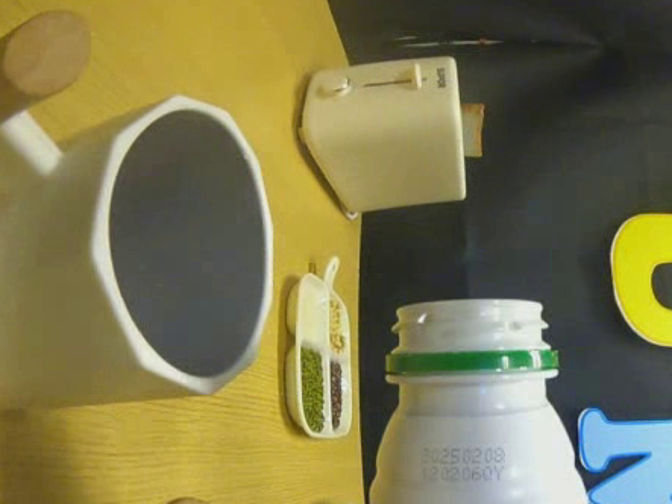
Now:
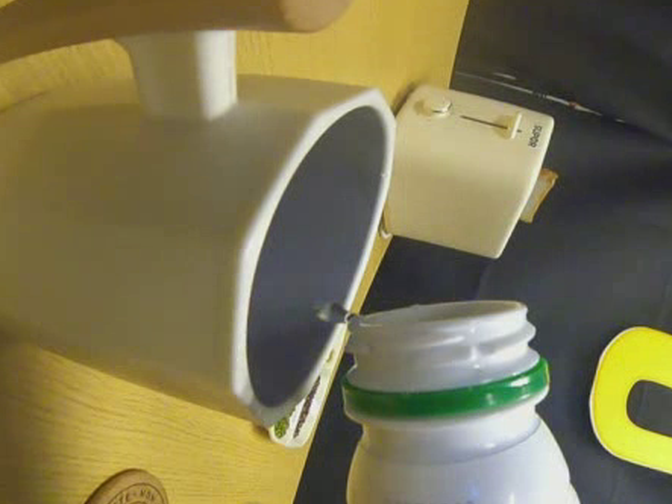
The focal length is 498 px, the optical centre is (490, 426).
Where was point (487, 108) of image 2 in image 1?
[387, 70]
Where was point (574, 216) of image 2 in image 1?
[529, 135]
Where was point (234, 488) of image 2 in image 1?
[292, 491]
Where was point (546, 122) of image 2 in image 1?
[447, 62]
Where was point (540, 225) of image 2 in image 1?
[493, 154]
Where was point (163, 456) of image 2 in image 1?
[204, 480]
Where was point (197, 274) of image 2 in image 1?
[74, 291]
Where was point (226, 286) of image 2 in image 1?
[94, 289]
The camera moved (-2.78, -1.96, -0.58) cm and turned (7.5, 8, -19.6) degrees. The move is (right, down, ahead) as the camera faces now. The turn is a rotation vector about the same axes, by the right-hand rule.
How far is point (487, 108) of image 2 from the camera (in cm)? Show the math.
Same point in image 1: (387, 70)
Lens distortion: too large to triangulate
Depth ≈ 48.4 cm
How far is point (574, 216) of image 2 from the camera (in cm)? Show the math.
Same point in image 1: (529, 135)
Lens distortion: too large to triangulate
Depth ≈ 104.1 cm
